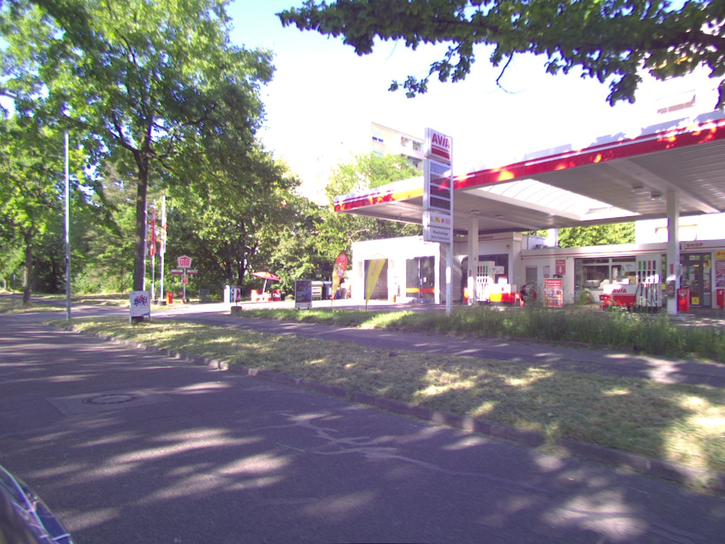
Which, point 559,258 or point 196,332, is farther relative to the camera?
point 559,258

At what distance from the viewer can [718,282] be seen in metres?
20.0

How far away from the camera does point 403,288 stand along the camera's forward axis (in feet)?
103

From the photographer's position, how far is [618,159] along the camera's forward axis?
1282cm

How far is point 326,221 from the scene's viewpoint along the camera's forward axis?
38882mm

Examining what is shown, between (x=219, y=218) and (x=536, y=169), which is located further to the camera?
(x=219, y=218)

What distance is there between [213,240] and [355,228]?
13.2 meters

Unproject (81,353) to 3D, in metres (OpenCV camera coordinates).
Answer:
(-6.09, 1.72, 10.12)

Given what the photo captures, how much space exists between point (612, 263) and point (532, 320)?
65.2ft

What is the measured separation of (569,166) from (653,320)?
19.7ft

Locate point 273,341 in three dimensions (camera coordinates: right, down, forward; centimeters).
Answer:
(-218, 165, 1122)

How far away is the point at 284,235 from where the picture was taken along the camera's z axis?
3708cm

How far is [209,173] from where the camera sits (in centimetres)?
1995

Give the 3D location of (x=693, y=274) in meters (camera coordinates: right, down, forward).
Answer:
(15.70, 0.14, 20.74)

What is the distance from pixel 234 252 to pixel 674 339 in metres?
31.1

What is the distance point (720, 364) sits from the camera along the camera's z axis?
7.54 meters

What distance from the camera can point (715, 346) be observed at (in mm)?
8697

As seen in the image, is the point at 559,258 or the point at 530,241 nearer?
the point at 559,258

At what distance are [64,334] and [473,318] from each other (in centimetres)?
1242

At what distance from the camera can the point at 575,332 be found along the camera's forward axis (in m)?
10.7

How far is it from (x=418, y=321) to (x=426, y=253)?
51.6 feet

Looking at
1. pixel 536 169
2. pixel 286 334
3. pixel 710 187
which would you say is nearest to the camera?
pixel 286 334

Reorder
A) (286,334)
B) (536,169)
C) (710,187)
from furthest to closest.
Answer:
(710,187)
(536,169)
(286,334)
